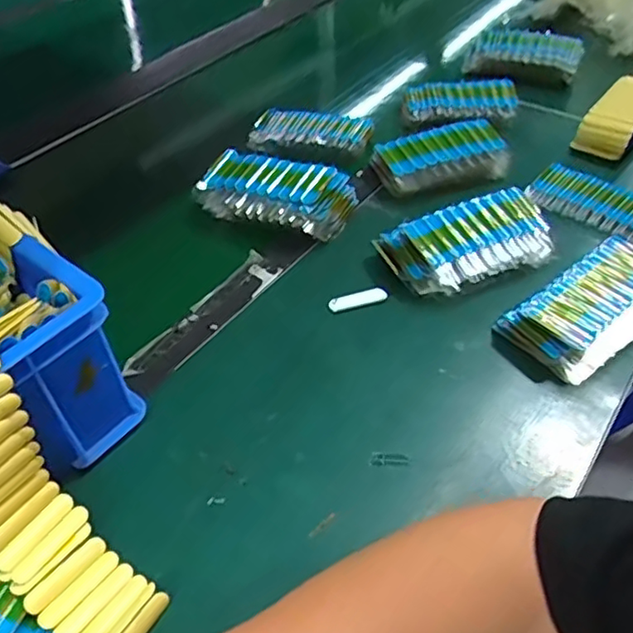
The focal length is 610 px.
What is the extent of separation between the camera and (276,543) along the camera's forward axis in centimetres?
46.3

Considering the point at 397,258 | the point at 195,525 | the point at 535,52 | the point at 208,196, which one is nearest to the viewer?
the point at 195,525

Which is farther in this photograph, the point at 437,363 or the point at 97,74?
the point at 97,74

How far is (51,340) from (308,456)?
219 mm

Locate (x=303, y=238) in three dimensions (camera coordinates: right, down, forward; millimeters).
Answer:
(-14, -87, 684)

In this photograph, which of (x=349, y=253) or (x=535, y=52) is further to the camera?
(x=535, y=52)

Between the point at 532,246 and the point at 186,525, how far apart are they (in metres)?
0.451

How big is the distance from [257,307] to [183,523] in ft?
0.778

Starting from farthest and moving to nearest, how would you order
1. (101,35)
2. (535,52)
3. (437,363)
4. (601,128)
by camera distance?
(101,35) → (535,52) → (601,128) → (437,363)

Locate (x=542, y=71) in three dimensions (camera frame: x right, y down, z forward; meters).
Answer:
(0.367, -0.398, 0.995)

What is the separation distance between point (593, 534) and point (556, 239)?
0.429m

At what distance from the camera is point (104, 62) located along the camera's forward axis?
149.6 centimetres

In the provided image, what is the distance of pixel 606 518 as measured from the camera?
336mm

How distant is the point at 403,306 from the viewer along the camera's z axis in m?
0.624

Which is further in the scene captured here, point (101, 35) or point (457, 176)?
point (101, 35)

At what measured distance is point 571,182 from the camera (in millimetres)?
794

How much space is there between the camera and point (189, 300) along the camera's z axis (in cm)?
82.3

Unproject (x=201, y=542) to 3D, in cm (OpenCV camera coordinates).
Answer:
(-8.7, 17.1, 46.5)

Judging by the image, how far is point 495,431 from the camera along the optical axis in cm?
53.4

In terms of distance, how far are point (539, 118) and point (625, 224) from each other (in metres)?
0.331

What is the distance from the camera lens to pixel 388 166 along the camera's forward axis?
0.757 m

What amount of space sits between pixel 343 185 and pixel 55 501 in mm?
440

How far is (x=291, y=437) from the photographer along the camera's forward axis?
51.8 centimetres
